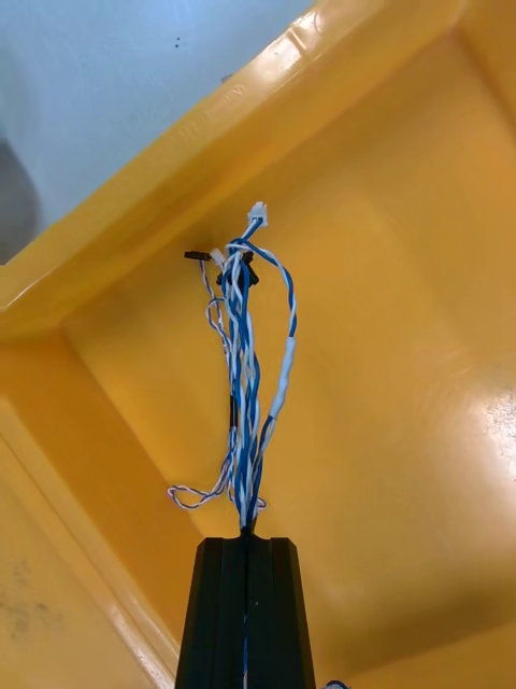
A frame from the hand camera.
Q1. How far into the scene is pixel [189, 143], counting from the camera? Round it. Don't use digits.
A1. sixteen centimetres

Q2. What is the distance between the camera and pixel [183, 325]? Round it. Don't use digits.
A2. twenty-five centimetres

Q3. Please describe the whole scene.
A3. A dark two-fingered gripper is over a yellow-orange bin, with a bundle of blue and white twisted wires at its fingertips. The wires have small white and black connectors at their far end. A pale bluish-grey surface shows outside the bin at the upper left.

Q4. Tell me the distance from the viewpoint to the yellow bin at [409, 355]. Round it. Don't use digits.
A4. twenty-three centimetres

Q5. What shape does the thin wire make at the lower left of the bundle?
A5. A small loop

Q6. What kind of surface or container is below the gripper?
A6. There is a yellow-orange plastic bin with raised sides below the gripper.

